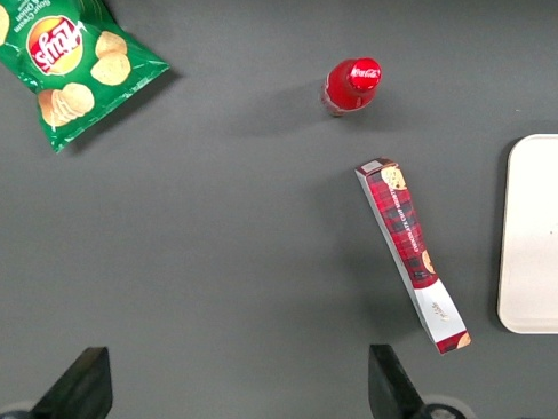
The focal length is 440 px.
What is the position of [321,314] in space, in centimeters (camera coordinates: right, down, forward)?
(5.8, 14.2, 60.6)

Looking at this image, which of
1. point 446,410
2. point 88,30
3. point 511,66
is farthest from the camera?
point 511,66

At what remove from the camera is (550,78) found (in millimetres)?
567

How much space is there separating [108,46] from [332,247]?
1.229ft

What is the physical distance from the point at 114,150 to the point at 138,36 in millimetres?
147

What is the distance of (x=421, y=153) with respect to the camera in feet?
1.89

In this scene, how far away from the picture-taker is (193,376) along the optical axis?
61.6 centimetres

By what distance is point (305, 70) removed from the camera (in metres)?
0.56

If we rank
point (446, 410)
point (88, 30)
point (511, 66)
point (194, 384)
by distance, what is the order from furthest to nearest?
point (194, 384) → point (511, 66) → point (88, 30) → point (446, 410)

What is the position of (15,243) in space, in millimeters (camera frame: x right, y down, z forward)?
(-353, 45, 583)

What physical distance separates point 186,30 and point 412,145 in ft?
1.05

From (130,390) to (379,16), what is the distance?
60.0 cm

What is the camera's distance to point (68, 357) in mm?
609

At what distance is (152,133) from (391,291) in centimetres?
37.9

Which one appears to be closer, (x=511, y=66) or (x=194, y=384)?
(x=511, y=66)

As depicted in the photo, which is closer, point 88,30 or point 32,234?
point 88,30

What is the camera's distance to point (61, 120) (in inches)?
20.93

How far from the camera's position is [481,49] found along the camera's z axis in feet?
1.84

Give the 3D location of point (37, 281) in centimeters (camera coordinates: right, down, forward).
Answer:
(-32.8, 9.7, 59.1)

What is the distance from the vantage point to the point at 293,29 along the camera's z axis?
0.55 m

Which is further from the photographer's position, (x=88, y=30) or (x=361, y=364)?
(x=361, y=364)

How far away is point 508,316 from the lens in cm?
61.0

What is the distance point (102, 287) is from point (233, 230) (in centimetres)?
19.6
